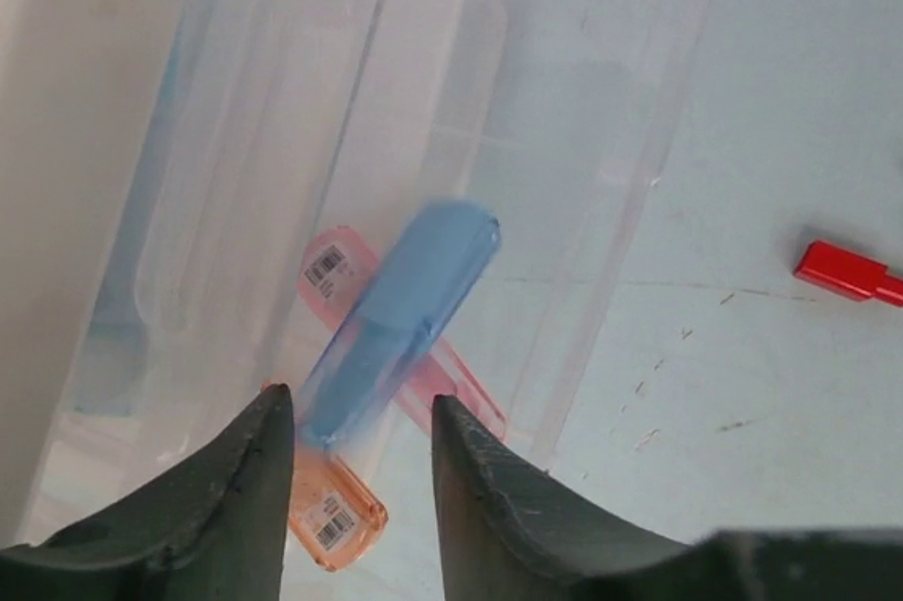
left or right: gripper position relative to the red-capped marker @ (835, 270) in the image?
left

After the gripper moves 10 centimeters in its pointing direction, are the fingertips beyond the point level with the red-capped marker @ (835, 270)? True or false?
true

